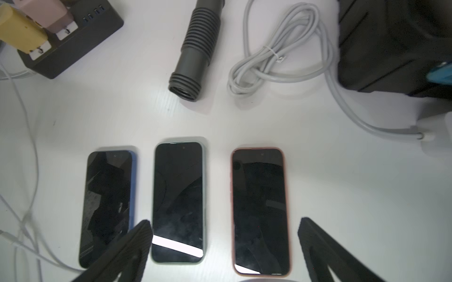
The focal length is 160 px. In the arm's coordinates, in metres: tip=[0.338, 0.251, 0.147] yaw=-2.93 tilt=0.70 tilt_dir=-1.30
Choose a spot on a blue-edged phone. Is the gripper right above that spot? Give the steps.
Blue-edged phone: pixel (109, 205)
Going straight down, the gripper lands at: (229, 200)
Offset right in the picture ≈ -0.169 m
Offset up in the picture ≈ -0.008 m
Picture right, in the arm's axes = (cos(yaw), sin(yaw)) = (cos(-2.93), sin(-2.93)) = (-0.978, -0.210)
Picture up, in the arm's axes = (-sin(yaw), cos(yaw)) = (0.210, -0.978)
Move = offset right × picture right + offset up × picture up = -0.169 × (-0.978, -0.210) + (-0.008) × (0.210, -0.978) = (0.164, 0.043) m
New position = tip + move = (0.338, 0.251) + (0.164, 0.043) = (0.502, 0.294) m
Length of the move = √(0.164² + 0.043²) = 0.170 m
Lined up (within 0.02 m)? 0.170 ≥ 0.02, so no
